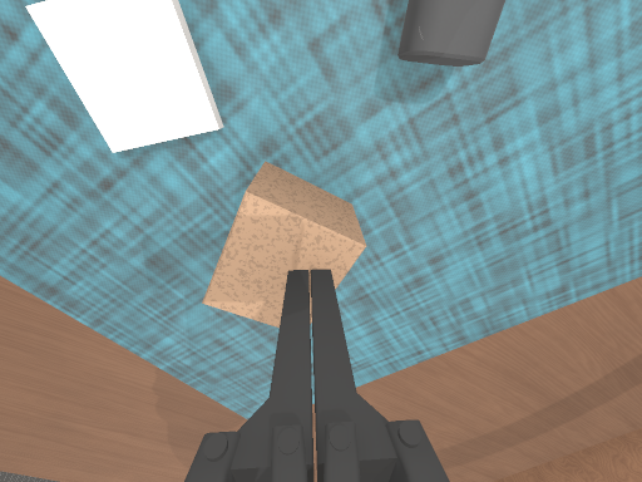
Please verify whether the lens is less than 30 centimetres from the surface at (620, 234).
yes
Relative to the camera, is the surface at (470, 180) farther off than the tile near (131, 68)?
yes
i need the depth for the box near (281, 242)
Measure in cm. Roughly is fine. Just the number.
11
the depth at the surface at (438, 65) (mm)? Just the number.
116
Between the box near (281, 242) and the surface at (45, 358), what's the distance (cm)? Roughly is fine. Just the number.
26
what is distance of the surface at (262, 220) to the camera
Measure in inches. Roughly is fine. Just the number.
4
